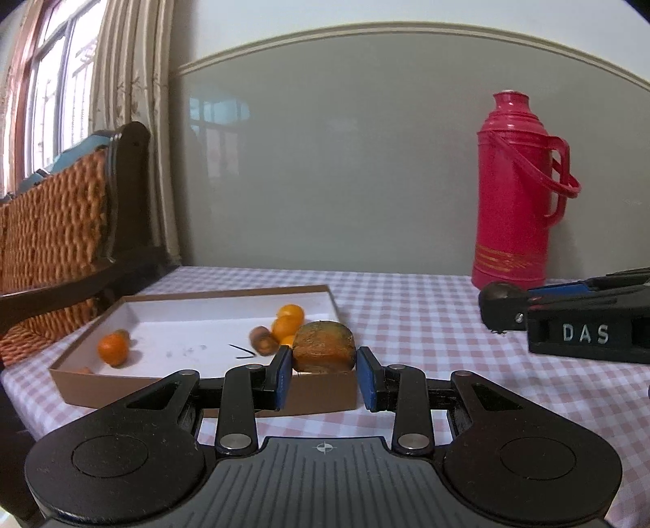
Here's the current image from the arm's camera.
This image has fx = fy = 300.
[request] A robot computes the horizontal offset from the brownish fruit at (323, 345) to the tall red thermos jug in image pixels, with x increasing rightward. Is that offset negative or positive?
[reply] positive
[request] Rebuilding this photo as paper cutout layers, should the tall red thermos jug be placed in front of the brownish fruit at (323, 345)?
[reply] no
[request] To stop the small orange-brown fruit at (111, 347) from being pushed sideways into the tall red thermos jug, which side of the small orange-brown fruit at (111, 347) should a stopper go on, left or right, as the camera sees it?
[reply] right
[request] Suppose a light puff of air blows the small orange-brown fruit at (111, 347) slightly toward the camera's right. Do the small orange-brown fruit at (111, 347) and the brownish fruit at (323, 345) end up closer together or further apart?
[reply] closer together
